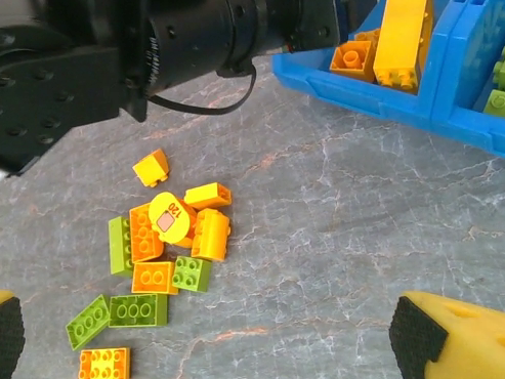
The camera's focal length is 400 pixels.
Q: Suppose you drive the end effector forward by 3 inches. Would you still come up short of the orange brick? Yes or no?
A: Yes
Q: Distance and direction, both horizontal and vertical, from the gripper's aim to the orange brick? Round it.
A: 4 inches to the left / 12 inches down
